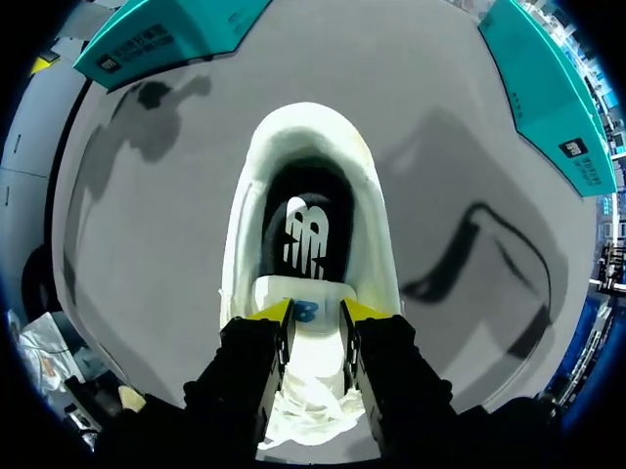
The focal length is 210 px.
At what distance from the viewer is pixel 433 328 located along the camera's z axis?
175 mm

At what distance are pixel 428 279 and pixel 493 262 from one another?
3.76 inches

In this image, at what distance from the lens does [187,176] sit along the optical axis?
0.185 metres

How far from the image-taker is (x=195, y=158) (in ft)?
0.607

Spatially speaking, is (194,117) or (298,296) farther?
(194,117)

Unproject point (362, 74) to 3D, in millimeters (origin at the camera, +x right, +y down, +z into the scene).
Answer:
(49, -165, 180)

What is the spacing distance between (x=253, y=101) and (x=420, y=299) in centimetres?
26.4

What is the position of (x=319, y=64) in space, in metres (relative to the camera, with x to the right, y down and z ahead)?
(0.002, -0.180, 0.182)

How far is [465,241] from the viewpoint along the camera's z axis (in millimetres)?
175

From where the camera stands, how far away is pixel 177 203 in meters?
0.185

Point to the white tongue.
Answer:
(315,326)

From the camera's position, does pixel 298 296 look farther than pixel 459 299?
No

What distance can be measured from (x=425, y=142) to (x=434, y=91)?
3.08 inches

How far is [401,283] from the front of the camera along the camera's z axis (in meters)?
0.177

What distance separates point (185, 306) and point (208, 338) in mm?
44

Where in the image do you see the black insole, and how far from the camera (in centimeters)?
(304, 230), 14.3 centimeters

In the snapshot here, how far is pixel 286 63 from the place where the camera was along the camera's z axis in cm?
18.3

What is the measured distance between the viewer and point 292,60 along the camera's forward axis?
183mm
